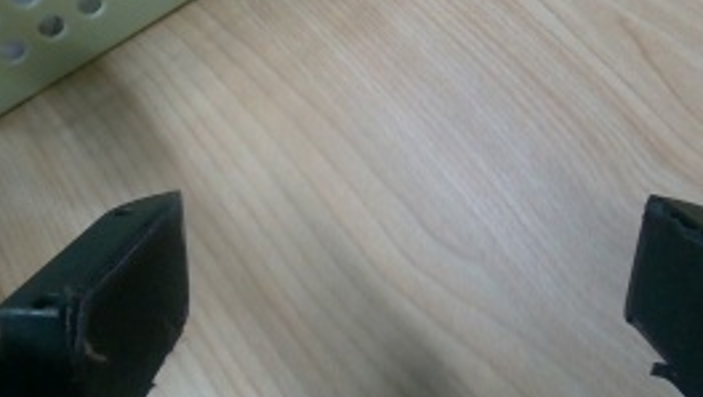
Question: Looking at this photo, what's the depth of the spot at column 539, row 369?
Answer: 14.7 cm

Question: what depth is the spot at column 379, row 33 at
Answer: 20.5 cm

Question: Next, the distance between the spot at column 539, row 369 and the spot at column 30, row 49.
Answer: 19.0 cm

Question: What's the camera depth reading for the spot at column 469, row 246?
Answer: 16.4 cm

